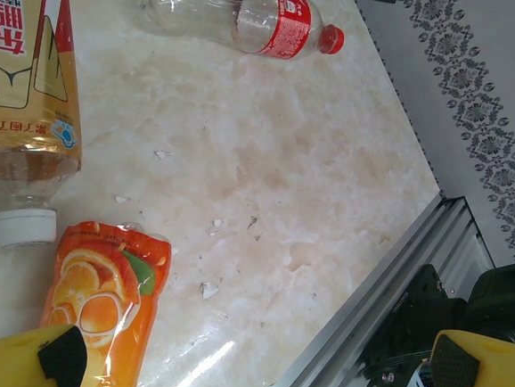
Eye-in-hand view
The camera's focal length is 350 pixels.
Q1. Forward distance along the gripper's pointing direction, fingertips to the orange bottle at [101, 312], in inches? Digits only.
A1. 2.6

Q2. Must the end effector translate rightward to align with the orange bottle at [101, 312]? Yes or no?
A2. no

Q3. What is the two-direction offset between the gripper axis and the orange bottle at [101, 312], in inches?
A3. left by 3.1, down by 1.9

